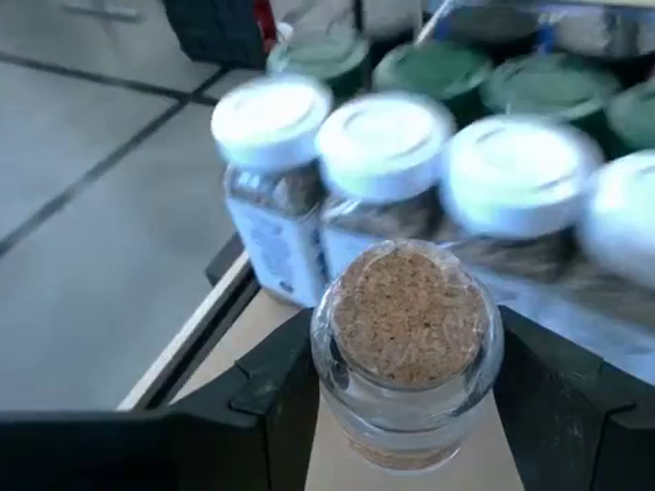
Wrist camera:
Question: Of pixel <643, 247> and the cork-topped jar at pixel <403, 347>, which sits deeper in the scene?
Answer: Pixel <643, 247>

Question: i need the depth for pixel <362, 383>
Answer: About 8.3 centimetres

Question: In this picture, how far from the camera is pixel <526, 93>?
Answer: About 14.8 centimetres

